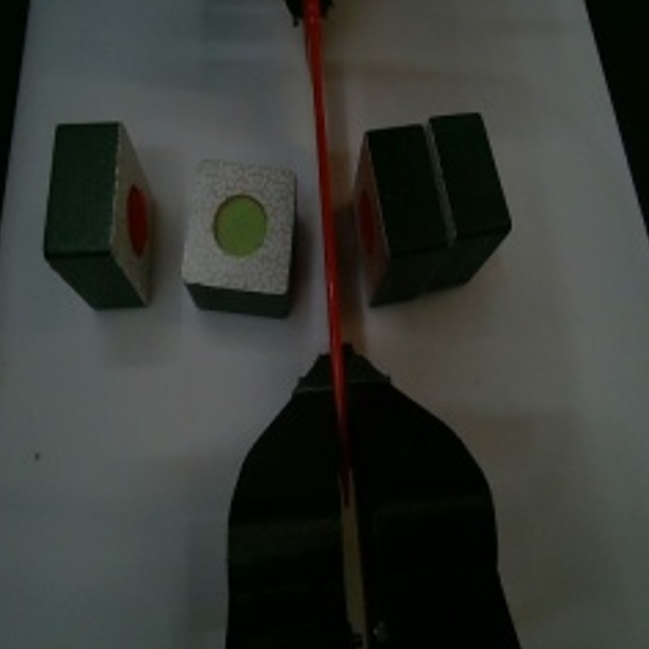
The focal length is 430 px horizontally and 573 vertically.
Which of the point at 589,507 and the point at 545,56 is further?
the point at 545,56

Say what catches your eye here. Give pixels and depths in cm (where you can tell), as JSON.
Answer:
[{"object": "white cutting board", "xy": [523, 375], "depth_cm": 14.2}, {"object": "red knife", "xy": [323, 158]}, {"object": "single dark block", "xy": [100, 199], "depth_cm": 11.3}]

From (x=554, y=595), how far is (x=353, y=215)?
0.111m

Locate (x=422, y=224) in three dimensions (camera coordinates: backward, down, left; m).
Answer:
(-0.117, -0.021, -0.027)

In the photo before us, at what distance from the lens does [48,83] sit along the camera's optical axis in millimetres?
153

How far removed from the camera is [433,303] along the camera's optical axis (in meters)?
0.145

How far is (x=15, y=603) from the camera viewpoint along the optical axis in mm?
122

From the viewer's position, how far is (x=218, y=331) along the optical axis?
140 mm

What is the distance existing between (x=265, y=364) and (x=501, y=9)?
14.2 centimetres

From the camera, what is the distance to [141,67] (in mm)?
156

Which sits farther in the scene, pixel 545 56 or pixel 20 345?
pixel 545 56

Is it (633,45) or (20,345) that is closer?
(20,345)

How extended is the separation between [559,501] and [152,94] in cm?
17.5

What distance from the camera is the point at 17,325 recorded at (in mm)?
136

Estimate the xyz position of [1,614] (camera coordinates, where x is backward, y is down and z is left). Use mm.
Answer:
(-121, 62, 93)

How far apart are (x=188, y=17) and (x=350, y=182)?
0.262ft

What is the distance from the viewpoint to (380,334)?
143 mm

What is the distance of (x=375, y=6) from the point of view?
166mm
